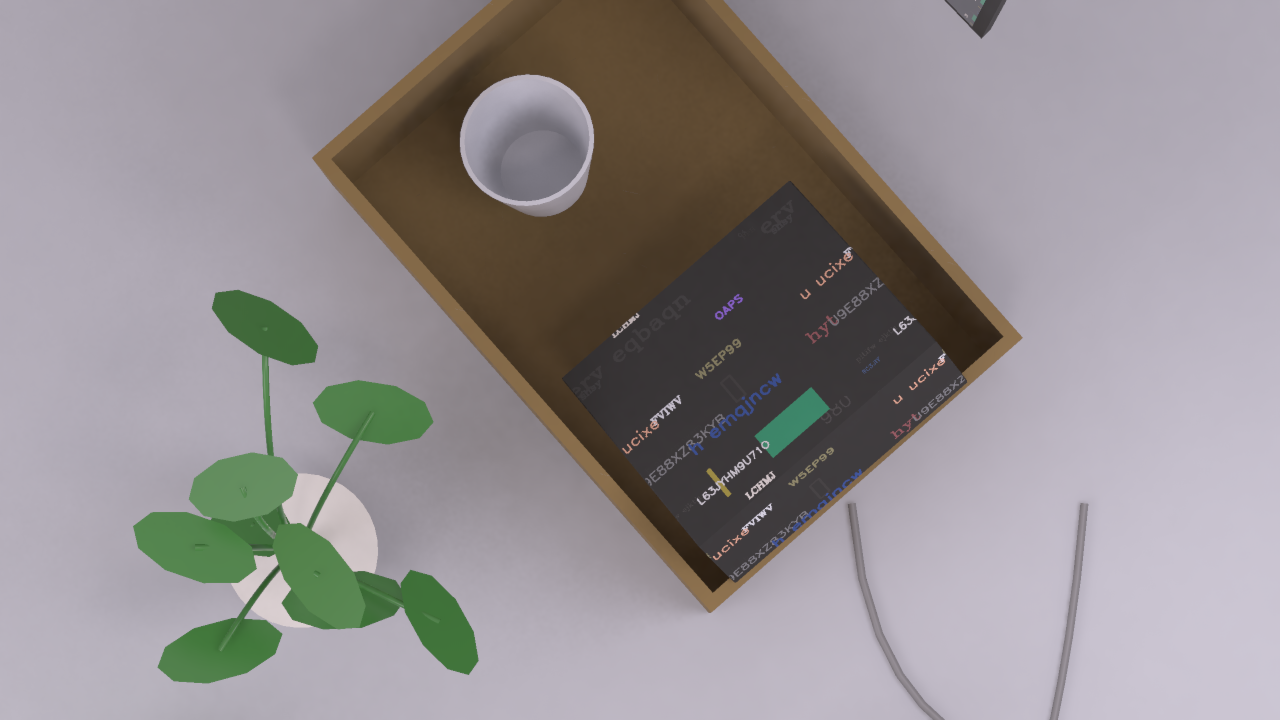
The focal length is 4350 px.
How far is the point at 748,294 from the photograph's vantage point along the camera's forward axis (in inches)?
107.74

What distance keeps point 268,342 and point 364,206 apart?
0.206 metres

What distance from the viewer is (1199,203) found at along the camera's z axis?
2900mm

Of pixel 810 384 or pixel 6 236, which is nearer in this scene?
pixel 810 384

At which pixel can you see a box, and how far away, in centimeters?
(763, 381), 270.4 centimeters

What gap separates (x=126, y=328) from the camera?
2.899 metres

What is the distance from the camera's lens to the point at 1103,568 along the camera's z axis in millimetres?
2886

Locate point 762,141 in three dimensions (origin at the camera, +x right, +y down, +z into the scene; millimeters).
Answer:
(82, -146, 2901)

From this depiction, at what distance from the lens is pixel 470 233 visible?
289.9cm

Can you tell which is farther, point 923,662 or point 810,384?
point 923,662

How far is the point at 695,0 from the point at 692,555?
37.3cm

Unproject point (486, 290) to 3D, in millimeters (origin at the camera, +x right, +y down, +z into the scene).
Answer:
(-102, -46, 2896)

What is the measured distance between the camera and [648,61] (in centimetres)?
290.5

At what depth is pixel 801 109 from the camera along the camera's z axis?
273.7 cm

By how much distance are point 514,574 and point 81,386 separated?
31.4 cm

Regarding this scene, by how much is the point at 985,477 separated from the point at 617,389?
289 mm

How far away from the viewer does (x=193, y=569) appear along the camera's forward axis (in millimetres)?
2600

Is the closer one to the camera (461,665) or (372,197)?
(461,665)
